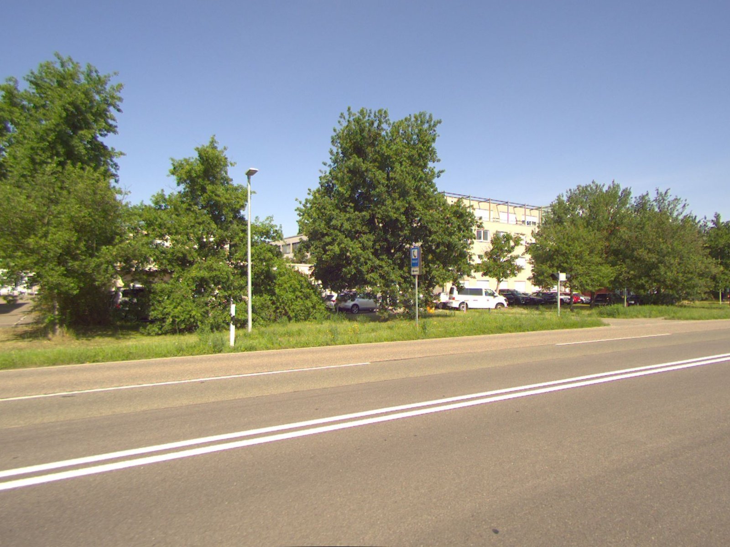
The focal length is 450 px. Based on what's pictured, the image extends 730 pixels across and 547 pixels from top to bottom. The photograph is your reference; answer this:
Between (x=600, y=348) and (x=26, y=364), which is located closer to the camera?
(x=26, y=364)

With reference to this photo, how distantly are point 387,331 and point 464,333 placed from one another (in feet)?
8.16

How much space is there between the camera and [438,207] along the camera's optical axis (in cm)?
2414

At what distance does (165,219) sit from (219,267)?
3288 millimetres

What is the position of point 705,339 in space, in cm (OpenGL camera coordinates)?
(869, -164, -1203)

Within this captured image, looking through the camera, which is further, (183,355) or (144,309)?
(144,309)

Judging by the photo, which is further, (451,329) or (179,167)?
(179,167)

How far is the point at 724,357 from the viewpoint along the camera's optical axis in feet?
29.9

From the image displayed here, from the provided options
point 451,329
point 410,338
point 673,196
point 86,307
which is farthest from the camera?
point 673,196

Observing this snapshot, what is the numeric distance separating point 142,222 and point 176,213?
6.36 ft

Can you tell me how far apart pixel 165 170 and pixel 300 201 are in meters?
7.12

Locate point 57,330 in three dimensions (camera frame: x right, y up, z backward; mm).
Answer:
(-11291, -2017, -15835)

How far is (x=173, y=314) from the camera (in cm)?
1752

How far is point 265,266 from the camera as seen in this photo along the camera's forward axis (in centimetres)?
2095

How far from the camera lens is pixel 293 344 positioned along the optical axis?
36.6 ft

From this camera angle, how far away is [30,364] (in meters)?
8.26

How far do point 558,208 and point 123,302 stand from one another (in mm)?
39839

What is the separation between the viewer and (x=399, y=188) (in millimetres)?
21402

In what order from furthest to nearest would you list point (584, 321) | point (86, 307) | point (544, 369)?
point (86, 307) > point (584, 321) > point (544, 369)

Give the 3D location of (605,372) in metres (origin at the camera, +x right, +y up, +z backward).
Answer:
(3.76, -1.49, -7.29)

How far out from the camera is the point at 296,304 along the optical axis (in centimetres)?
2120

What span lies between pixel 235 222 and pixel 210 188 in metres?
2.82

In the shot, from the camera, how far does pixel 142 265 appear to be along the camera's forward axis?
20.5 meters
